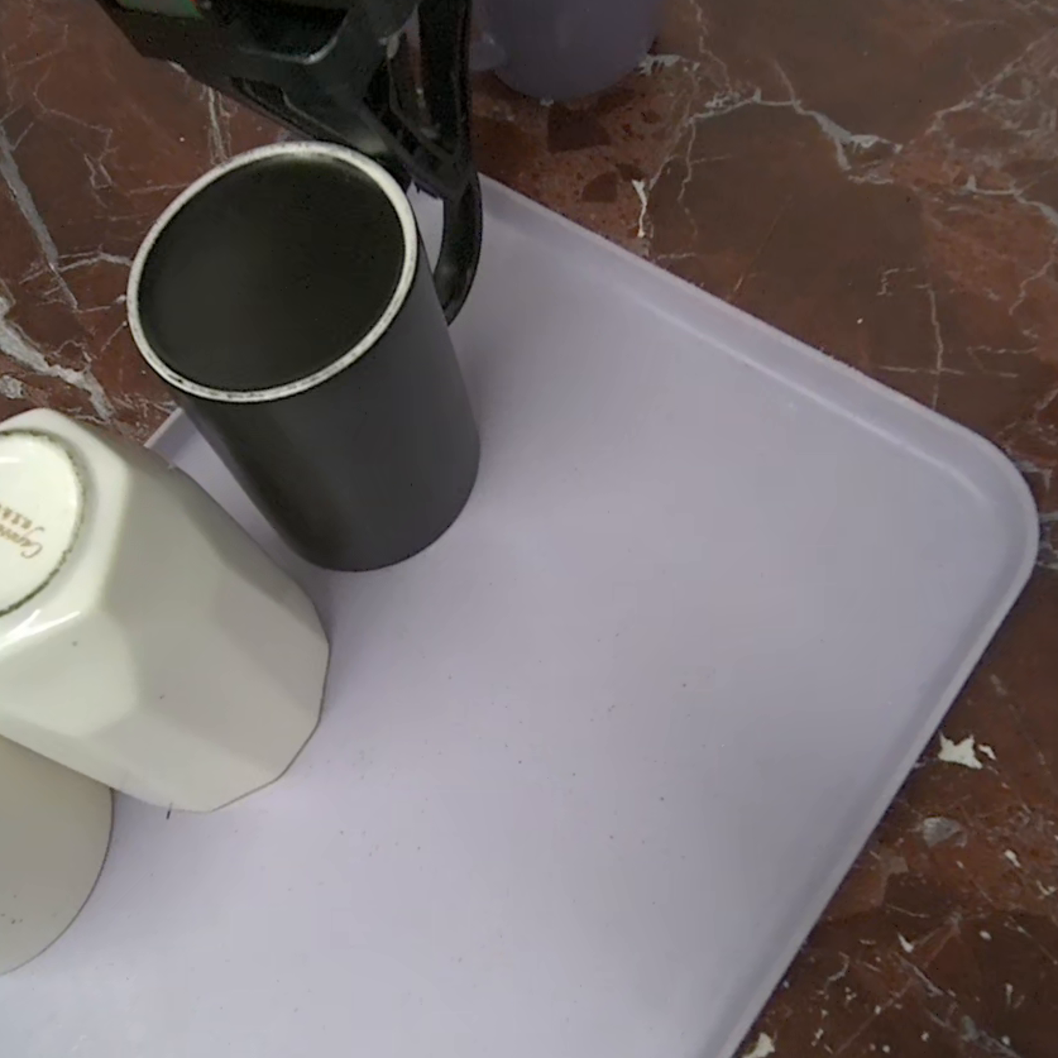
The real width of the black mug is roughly seven centimetres.
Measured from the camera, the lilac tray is twenty-seven centimetres away.
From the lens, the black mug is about twenty-two centimetres away.
